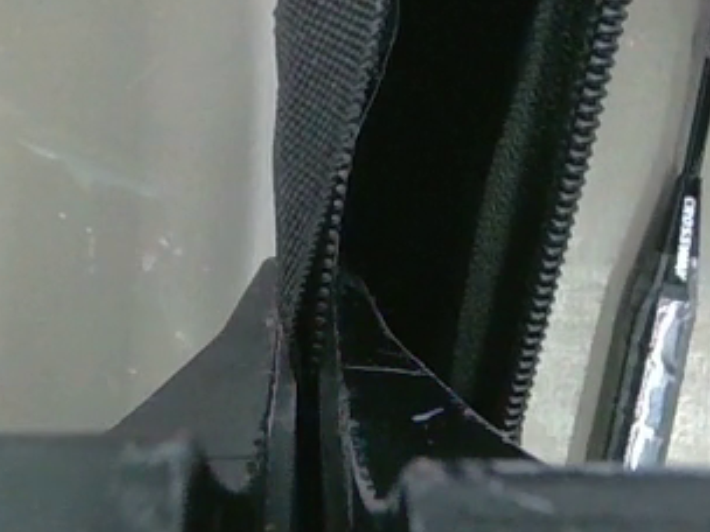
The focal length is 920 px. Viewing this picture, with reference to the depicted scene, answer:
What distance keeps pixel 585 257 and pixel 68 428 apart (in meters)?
0.222

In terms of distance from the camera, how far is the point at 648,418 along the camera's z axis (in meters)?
0.365

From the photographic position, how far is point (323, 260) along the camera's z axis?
115mm

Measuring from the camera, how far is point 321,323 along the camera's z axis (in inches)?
4.42

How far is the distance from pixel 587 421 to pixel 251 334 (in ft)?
0.982

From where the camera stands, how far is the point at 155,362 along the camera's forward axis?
37.6 cm

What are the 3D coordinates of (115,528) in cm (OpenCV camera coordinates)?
(-0.9, 0.9, 3.3)

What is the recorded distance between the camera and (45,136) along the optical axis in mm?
365

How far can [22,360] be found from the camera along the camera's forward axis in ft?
1.224

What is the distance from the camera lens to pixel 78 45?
362mm

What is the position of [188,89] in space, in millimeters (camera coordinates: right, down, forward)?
(-69, -72, 366)

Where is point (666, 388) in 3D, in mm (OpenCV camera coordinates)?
(120, 46, 365)

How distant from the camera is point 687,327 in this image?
0.363 m

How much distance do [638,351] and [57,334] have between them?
0.760ft

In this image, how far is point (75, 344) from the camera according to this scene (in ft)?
1.225

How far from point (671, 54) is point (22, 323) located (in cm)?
28.8
